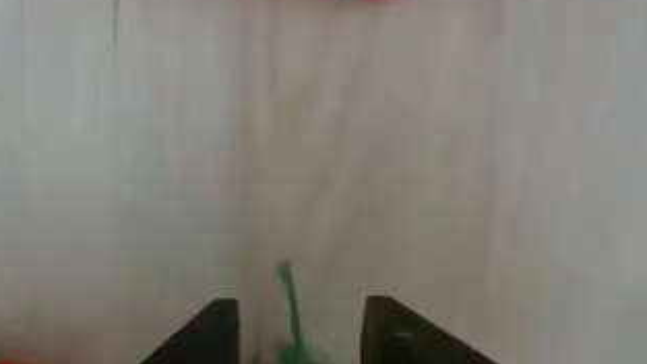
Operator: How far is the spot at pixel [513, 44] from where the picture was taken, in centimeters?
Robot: Approximately 12.2 cm.
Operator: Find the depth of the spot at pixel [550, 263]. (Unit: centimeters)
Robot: It's about 12.6 cm away.
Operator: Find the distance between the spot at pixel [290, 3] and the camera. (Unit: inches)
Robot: Looks like 4.6 in.
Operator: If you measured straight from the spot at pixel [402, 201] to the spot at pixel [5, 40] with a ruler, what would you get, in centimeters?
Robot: I'd say 7.5 cm.
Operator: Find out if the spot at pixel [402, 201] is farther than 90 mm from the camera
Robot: yes
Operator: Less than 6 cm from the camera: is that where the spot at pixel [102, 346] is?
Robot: no
